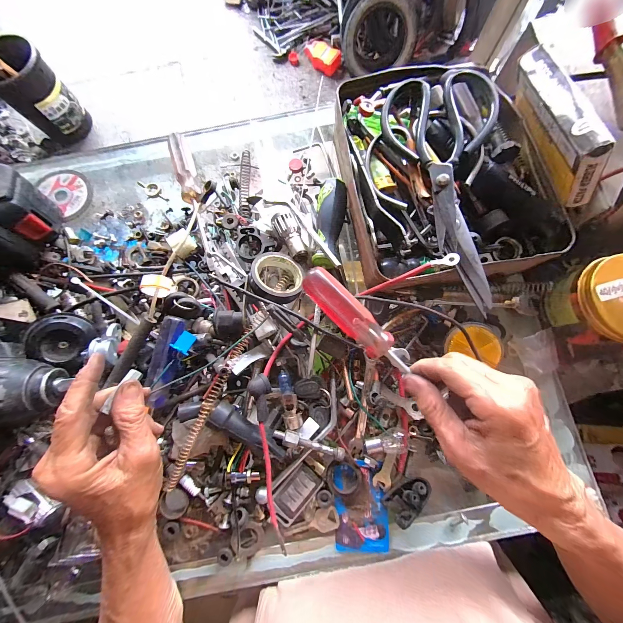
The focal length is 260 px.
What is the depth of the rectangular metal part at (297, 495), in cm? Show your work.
Endpoints: (317, 474), (279, 523)
True size ≈ 6.4 cm
Size in the image = √((317 - 279)² + (523 - 474)²) = 62 px
Depth = focal length · true size / size in the image = 260 · 6.4 / 62 = 26.8 cm
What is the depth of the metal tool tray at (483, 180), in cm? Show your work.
Endpoints: (350, 217), (569, 217)
True size ≈ 23.6 cm
Size in the image = 569 - 350 = 219 px
Depth = focal length · true size / size in the image = 260 · 23.6 / 219 = 28.0 cm
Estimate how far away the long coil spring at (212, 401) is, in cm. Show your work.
Endpoints: (263, 314), (168, 491)
True size ≈ 20.2 cm
Size in the image = √((263 - 168)² + (491 - 314)²) = 201 px
Depth = focal length · true size / size in the image = 260 · 20.2 / 201 = 26.1 cm
